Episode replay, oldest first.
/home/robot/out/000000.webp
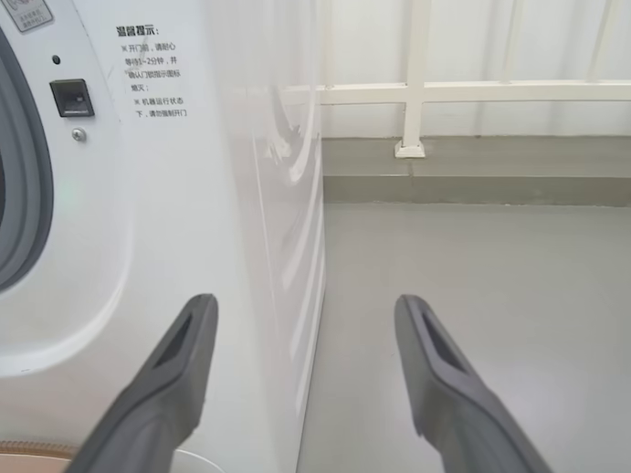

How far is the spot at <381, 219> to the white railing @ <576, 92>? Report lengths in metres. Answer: ~0.546 metres
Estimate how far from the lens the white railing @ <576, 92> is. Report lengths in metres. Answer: ~1.106 metres
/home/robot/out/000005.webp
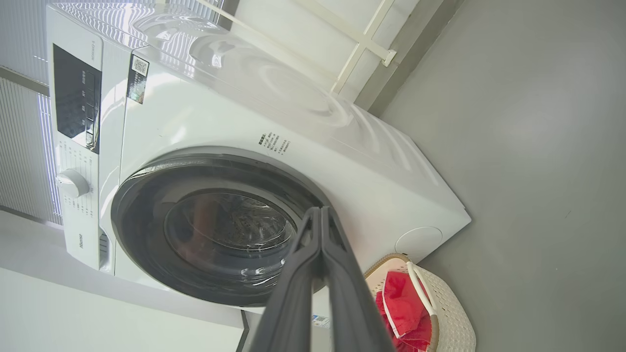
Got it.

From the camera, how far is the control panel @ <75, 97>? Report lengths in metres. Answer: ~0.355 metres
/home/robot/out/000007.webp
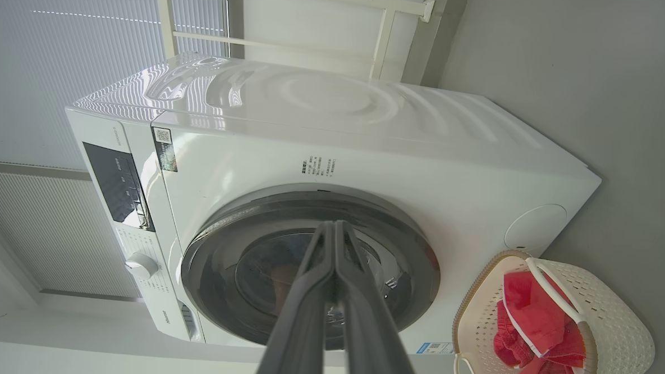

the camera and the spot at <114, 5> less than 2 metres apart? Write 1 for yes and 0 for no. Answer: 1
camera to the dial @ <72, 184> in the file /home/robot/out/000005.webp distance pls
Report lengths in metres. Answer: ~0.434 metres
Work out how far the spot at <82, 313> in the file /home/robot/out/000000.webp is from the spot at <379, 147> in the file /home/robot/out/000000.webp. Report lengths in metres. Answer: ~1.024 metres
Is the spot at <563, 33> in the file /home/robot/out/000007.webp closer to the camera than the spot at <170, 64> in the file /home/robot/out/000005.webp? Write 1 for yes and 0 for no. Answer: 0
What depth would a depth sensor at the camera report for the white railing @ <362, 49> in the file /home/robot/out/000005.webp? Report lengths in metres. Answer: ~1.127 metres
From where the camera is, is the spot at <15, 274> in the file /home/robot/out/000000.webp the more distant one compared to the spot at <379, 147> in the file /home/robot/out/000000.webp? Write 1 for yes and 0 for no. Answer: 0
